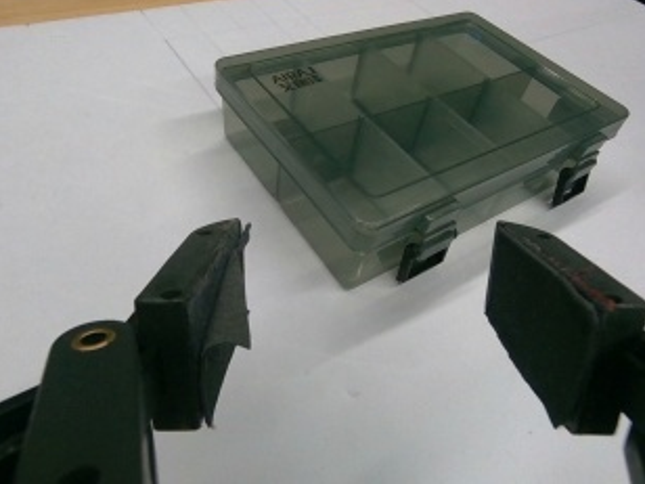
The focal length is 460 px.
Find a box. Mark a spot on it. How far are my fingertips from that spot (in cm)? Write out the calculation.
Where the fingertips would meet: pixel (361, 263), depth ≈ 11.4 cm
Box: pixel (407, 124), depth ≈ 25.5 cm
Forward = object depth - fingertip depth = 25.5 - 11.4 = 14.1 cm
Right of the fingertips ≈ 3.7 cm
Down from the fingertips ≈ -6.8 cm
Distance = sqrt(forward^2 + right^2 + down^2) = sqrt(14.1^2 + 3.7^2 + (-6.8)^2) = 16.1 cm
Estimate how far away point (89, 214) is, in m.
0.217
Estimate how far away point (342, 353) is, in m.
0.189
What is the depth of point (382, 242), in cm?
18.5
